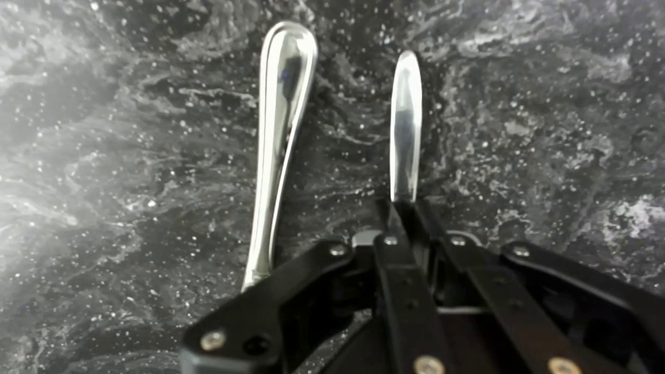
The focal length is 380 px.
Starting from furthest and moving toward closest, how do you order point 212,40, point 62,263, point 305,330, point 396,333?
point 62,263, point 212,40, point 305,330, point 396,333

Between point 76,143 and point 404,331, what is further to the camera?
point 76,143

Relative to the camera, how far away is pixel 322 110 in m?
0.160

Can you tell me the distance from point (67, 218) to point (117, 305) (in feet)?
0.154

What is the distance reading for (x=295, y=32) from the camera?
14.9 cm

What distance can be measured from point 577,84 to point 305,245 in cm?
13.6

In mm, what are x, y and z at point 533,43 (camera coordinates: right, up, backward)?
(80, 59, -155)

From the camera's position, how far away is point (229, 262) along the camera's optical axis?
17.8 centimetres

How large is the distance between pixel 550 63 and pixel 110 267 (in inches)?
8.41

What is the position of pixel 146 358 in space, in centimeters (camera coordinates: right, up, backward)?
(-9.4, -8.5, -19.1)

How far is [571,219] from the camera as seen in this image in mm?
174

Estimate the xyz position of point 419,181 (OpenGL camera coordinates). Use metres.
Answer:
(0.037, 0.003, -0.169)

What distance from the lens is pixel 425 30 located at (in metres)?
0.153

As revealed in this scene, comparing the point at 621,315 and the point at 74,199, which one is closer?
the point at 621,315

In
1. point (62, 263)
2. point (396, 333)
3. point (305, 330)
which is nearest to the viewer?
point (396, 333)

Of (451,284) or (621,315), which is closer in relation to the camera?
(621,315)

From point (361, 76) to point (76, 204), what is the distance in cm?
13.8

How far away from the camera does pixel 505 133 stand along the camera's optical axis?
16.4 cm

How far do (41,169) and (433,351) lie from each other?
178 millimetres

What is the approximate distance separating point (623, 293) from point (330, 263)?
0.079m

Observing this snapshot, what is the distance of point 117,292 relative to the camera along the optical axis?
0.181 metres

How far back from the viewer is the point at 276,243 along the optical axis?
17.6 centimetres

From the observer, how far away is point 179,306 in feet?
0.602
